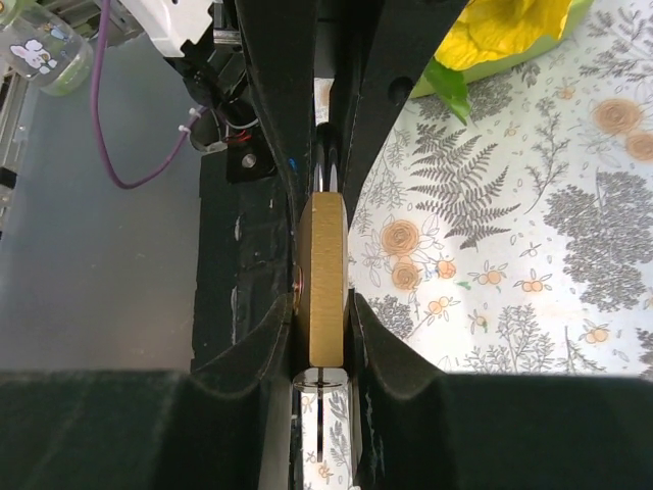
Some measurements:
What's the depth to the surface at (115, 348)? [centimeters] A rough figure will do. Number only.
49
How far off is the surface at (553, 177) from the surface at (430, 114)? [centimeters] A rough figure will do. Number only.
15
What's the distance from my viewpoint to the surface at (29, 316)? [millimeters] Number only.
560
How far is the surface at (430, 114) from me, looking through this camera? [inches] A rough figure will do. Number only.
18
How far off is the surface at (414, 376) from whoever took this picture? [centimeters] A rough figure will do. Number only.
7
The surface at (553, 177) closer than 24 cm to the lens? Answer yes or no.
no
